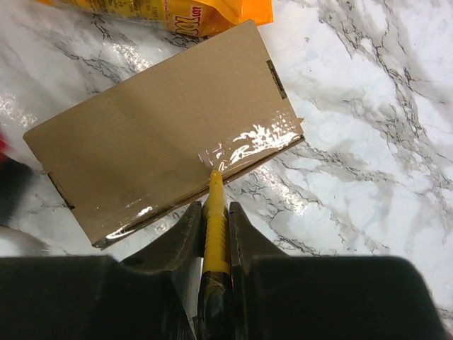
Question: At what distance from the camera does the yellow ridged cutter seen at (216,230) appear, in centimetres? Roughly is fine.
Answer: 11 cm

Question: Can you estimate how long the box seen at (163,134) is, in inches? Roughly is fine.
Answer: 7 in

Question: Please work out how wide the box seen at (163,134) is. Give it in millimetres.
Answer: 96 mm

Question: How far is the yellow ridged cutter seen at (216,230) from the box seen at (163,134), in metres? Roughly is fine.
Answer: 0.11 m

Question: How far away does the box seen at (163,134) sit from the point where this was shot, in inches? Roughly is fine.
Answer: 8 in

